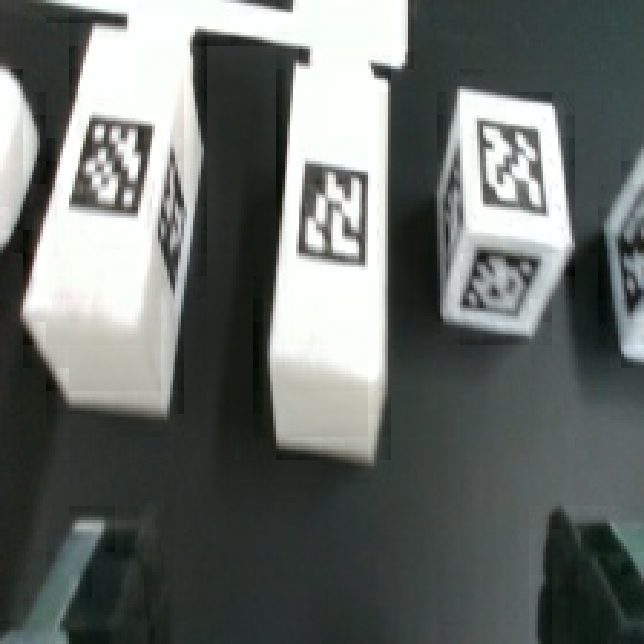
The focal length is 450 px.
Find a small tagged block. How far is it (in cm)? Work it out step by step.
Pixel: (495, 208)
Edge pixels: (438, 212), (567, 212)
Size in the image = 567 − 438 = 129 px
Physical size ≈ 4.1 cm
Distance = focal length × physical size ÷ size in the image = 450 × 4.1 ÷ 129 = 14.3 cm
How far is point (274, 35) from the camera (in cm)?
19.4
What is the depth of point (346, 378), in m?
0.119
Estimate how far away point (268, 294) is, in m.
0.157
